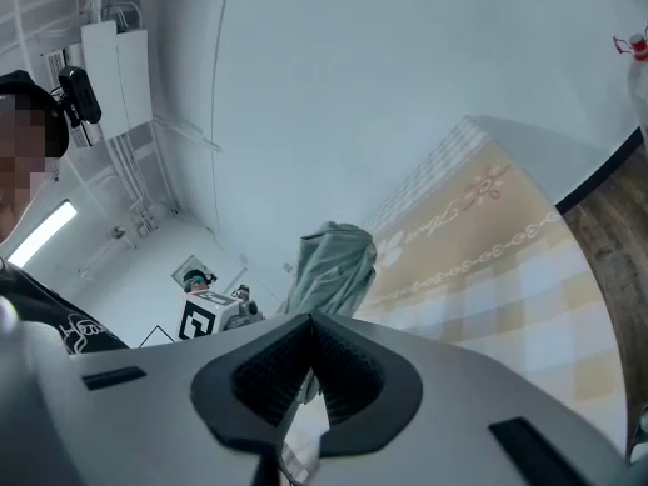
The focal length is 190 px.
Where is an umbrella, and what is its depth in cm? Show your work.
Pixel: (332, 266)
Endpoints: (297, 263), (370, 285)
Span in the image = sqrt((370 - 297)**2 + (285 - 263)**2) = 76 px
Physical span ~ 8.1 cm
Distance = focal length * physical span / span in the image = 190 * 8.1 / 76 = 20.2 cm
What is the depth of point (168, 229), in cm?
207.1
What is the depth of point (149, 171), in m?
1.599
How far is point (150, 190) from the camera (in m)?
1.717
